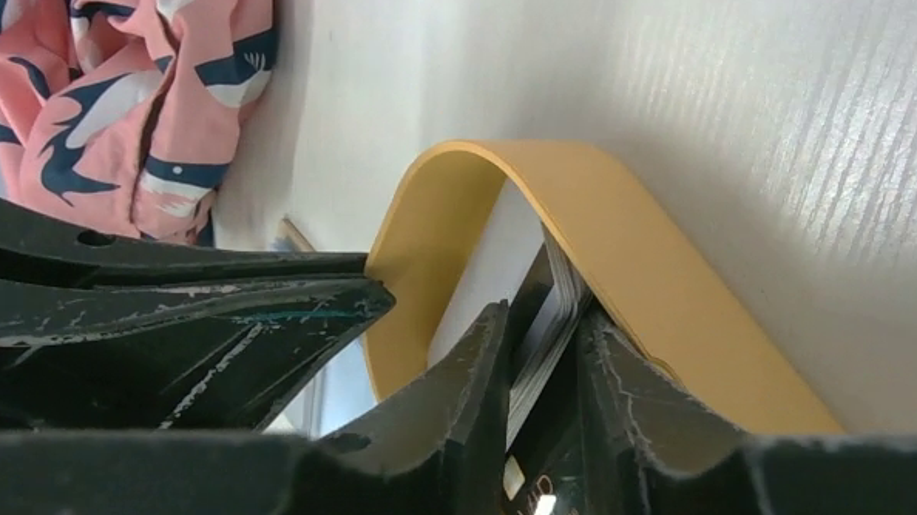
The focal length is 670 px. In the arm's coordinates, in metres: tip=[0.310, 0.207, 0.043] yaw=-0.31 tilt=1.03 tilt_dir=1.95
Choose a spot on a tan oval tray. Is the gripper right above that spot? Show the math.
Tan oval tray: at (670, 302)
Going straight down, the gripper lands at: (547, 313)
Error right in the image ≈ 0.026 m
Error up in the image ≈ 0.006 m
Image right, in the arm's axes = (cos(yaw), sin(yaw)) = (cos(-0.31), sin(-0.31)) = (0.952, -0.305)
Image up, in the arm's axes = (-sin(yaw), cos(yaw)) = (0.305, 0.952)
Move = error right × image right + error up × image up = 0.026 × (0.952, -0.305) + 0.006 × (0.305, 0.952) = (0.027, -0.002) m
Goal = tip + move = (0.310, 0.207) + (0.027, -0.002) = (0.337, 0.205) m
Distance to move = √(0.027² + (-0.002)²) = 0.027 m
Lined up (within 0.02 m)? 0.027 ≥ 0.02, so no
